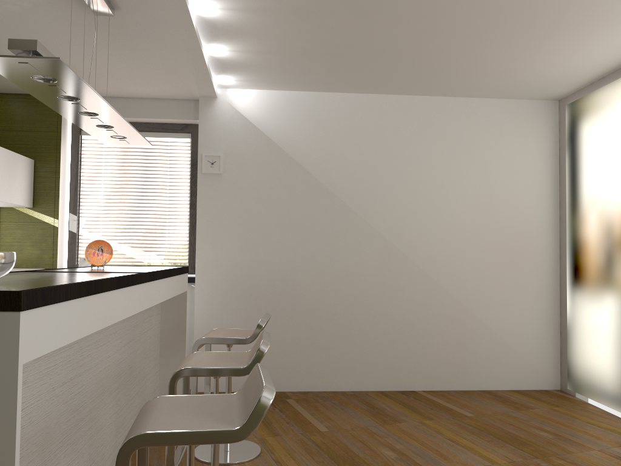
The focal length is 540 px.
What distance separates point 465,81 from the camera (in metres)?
4.65

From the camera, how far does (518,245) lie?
5091 millimetres

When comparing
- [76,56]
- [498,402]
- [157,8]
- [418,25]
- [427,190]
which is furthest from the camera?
[427,190]

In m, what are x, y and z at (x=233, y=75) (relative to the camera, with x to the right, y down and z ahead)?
(-0.65, -1.34, 4.57)

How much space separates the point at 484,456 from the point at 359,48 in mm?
2895

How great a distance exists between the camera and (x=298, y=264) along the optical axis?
492 centimetres

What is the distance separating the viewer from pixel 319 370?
4.90 meters

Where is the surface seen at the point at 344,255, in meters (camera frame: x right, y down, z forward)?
(0.32, 0.20, 4.96)

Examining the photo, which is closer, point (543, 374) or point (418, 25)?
point (418, 25)

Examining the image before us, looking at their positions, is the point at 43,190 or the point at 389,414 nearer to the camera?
the point at 389,414

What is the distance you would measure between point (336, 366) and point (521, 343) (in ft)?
5.78

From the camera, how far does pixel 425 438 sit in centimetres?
366

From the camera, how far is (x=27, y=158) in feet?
15.5

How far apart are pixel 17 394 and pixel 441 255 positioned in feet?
13.6

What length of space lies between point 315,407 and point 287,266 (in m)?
1.26

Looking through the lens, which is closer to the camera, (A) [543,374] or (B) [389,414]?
(B) [389,414]

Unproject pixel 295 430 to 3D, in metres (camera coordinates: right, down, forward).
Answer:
(-0.10, 1.39, 3.79)

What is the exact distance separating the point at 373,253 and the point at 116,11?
2.91 meters

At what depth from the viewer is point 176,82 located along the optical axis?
177 inches

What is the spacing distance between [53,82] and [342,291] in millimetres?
3172

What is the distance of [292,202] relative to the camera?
16.2 ft

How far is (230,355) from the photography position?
8.62 ft

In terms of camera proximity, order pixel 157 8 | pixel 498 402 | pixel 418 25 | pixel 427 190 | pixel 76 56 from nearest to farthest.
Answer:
1. pixel 157 8
2. pixel 418 25
3. pixel 76 56
4. pixel 498 402
5. pixel 427 190
